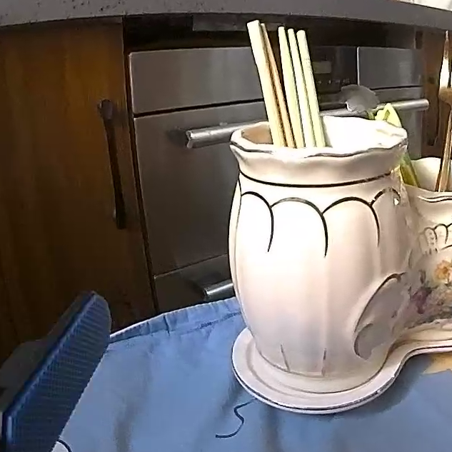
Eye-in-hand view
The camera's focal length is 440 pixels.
The span of the white ceramic utensil holder @ (320, 246) from edge to edge is 3.4 in.
